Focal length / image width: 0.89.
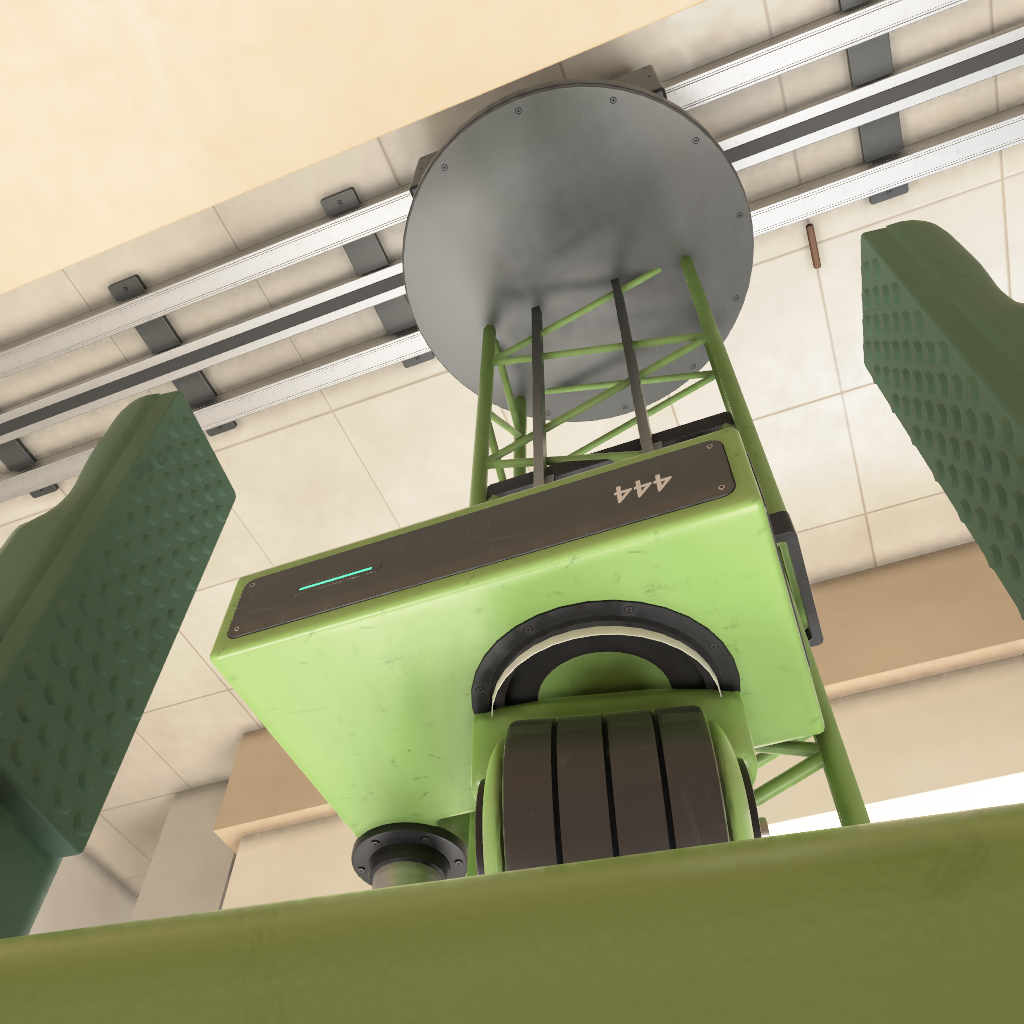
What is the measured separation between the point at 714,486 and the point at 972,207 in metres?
1.252

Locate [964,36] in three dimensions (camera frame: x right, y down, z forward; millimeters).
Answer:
(659, -693, 1340)

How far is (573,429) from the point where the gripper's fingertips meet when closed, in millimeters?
1618

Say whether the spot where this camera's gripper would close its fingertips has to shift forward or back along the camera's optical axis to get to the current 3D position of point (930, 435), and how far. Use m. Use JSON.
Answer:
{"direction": "back", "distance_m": 0.029}

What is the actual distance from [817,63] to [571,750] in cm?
125.8

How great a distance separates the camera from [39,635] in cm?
10.4

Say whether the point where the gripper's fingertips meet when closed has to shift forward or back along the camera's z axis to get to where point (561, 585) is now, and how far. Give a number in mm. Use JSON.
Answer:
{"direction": "forward", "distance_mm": 393}

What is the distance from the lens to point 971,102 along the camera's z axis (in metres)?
1.394

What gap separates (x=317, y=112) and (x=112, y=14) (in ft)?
0.440

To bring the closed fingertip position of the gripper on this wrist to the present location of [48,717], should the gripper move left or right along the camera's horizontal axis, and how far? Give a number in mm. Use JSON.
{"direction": "left", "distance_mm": 53}

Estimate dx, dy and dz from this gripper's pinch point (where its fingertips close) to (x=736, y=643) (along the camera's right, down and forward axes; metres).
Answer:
(0.137, 0.102, 0.420)

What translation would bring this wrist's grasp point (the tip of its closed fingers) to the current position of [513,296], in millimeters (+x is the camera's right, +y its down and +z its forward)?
(1, -287, 1170)

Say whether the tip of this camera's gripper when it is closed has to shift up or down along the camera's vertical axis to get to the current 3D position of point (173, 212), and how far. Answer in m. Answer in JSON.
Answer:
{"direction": "up", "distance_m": 0.191}

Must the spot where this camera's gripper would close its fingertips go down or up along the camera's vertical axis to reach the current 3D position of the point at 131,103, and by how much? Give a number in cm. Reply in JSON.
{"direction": "up", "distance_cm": 24.9}

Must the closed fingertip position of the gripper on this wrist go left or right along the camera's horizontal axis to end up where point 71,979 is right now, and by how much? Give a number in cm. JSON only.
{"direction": "left", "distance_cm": 2.5}

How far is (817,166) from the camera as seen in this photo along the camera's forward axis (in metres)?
1.453

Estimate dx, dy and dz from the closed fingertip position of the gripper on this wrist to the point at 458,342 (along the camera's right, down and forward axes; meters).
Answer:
(-0.080, -0.229, 1.214)

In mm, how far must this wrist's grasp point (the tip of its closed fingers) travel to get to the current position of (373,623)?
432

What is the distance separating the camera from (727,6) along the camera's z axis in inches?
51.97

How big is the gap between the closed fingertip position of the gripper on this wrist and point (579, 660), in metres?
0.448
